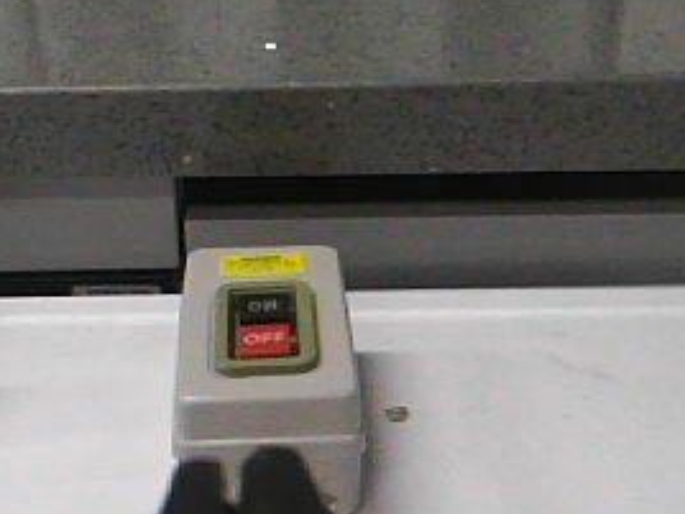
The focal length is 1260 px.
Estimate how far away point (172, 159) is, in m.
0.50
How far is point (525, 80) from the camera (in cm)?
48.3
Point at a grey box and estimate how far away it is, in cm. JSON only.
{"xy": [272, 384], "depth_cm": 38.4}
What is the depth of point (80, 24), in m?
0.57
